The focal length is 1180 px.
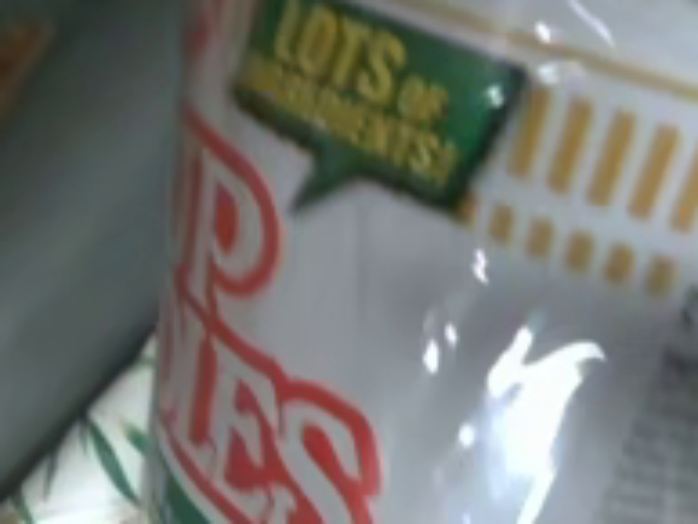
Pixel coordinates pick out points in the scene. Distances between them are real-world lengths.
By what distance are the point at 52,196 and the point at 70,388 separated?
0.03 metres

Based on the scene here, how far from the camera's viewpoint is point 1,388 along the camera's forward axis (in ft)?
0.65

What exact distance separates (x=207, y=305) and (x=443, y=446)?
2.6 centimetres

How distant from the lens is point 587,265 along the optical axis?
0.269 feet

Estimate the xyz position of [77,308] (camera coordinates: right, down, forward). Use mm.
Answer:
(-44, 8, 192)

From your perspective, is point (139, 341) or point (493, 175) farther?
point (139, 341)

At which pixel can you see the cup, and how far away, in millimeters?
(609, 355), 85 millimeters

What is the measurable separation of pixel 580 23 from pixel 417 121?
1.4cm

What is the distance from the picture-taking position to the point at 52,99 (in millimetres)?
171

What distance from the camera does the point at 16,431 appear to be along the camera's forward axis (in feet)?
0.65

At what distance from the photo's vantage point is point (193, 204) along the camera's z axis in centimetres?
10.6

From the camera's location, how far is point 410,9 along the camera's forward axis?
0.266ft

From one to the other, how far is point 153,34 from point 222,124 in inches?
2.96

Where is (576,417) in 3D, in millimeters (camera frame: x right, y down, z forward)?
(17, 12, 87)

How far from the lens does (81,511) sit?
17.7 cm

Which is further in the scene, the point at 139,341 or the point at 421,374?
the point at 139,341

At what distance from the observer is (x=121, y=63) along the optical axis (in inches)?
6.74
